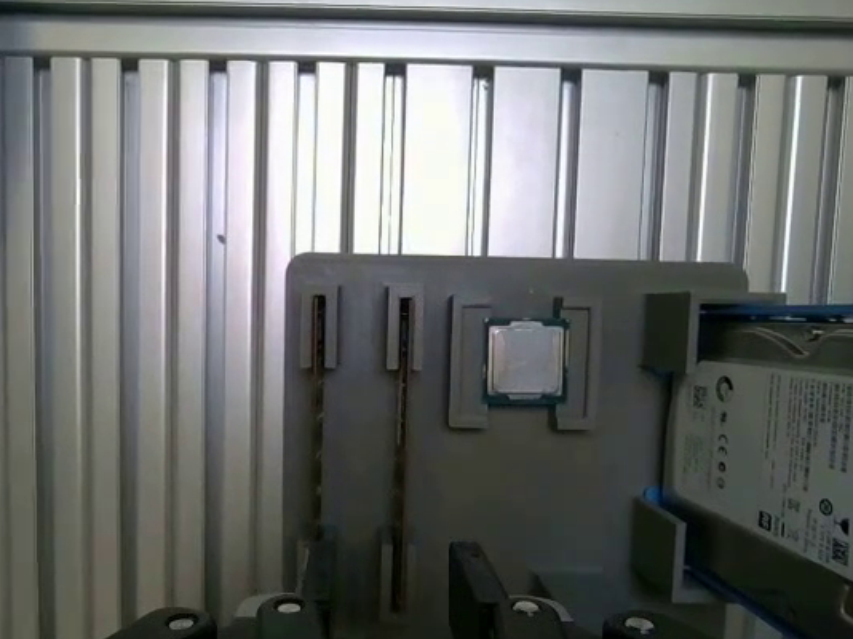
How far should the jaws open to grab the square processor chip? 0.035 meters
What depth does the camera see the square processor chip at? 0.269 meters
